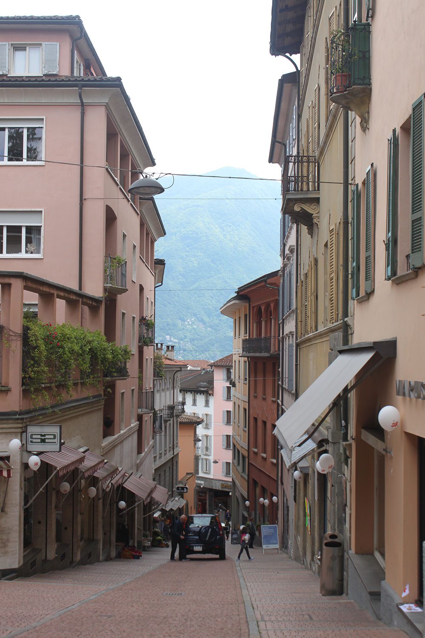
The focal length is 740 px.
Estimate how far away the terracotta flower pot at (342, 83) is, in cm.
1078.1
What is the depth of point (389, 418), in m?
8.109
